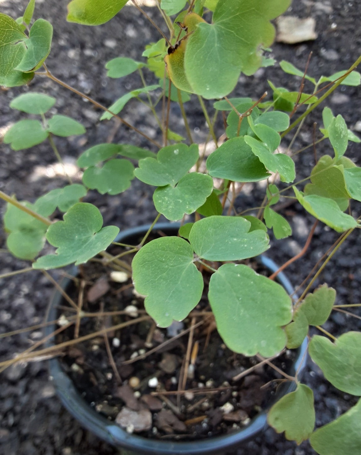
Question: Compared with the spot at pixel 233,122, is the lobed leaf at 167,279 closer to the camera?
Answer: Yes.

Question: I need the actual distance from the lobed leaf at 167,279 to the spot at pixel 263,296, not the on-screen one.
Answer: It comes to 3.3 centimeters.

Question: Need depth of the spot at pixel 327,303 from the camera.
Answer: Roughly 17.8 centimeters from the viewpoint.

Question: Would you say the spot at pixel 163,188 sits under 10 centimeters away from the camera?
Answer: No.

